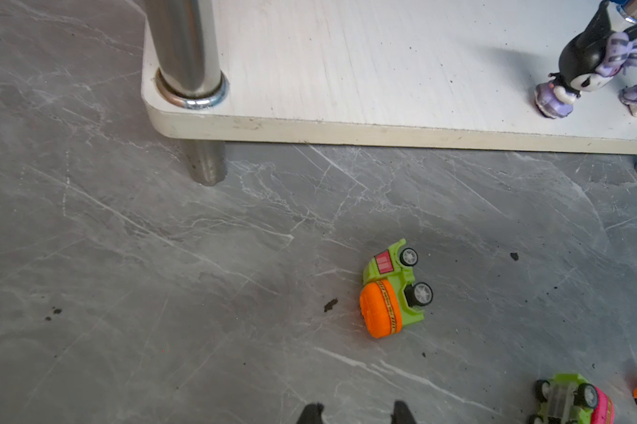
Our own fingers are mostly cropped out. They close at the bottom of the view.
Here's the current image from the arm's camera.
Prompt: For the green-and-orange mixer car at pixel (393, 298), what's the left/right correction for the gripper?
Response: It comes to 2.3 cm to the right.

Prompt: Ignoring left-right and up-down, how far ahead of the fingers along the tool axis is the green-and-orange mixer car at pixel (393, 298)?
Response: 8.5 cm or so.

